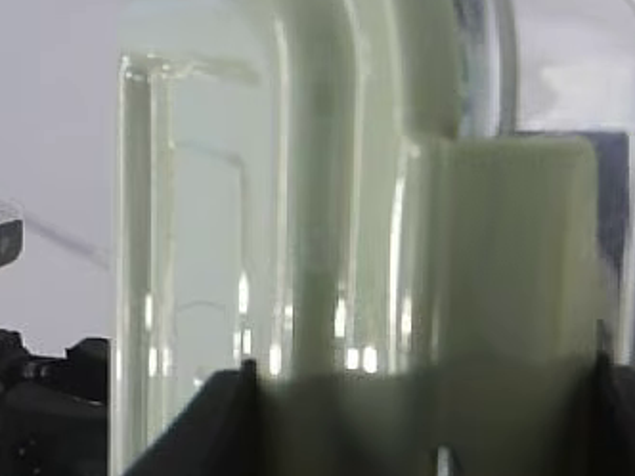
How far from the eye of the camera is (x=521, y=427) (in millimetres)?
99

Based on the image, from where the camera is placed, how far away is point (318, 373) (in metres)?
0.103

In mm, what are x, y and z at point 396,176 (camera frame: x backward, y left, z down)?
(-94, -8, -6)

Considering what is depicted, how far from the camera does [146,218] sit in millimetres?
153

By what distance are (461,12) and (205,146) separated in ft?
0.146

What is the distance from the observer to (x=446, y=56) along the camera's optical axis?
95 mm

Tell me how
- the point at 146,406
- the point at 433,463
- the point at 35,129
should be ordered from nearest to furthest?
the point at 433,463 < the point at 146,406 < the point at 35,129

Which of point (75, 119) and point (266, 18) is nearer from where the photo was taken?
point (266, 18)

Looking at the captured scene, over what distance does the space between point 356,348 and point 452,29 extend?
0.115 ft

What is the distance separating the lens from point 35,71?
1110 mm

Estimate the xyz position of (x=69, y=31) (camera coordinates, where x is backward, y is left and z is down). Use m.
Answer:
(-1.114, 0.280, -0.236)

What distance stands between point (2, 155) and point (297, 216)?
3.506 feet

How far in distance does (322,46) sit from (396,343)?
0.108 feet

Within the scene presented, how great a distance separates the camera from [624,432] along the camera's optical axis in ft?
0.305

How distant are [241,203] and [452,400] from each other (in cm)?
3.9

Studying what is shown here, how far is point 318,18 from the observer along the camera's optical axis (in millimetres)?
103

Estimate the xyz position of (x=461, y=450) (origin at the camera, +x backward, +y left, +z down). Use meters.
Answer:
(-0.096, -0.015, 0.022)

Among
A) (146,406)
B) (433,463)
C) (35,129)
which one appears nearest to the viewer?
(433,463)

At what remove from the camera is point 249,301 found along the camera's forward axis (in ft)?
0.379

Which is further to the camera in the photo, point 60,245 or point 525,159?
point 60,245

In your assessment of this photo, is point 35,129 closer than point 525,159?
No

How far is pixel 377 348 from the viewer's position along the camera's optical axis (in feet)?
0.318
